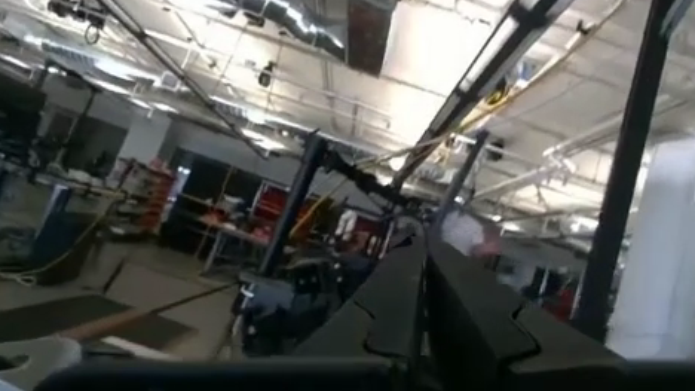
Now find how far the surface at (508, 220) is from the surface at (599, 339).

4.32 m

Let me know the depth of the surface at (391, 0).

2.77 m

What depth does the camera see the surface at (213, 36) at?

4.73 m

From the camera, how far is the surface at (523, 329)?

0.06 m

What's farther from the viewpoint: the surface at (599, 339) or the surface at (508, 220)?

The surface at (508, 220)

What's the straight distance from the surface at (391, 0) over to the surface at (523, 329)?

2.95 m

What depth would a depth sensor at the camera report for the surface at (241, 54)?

4.83 m

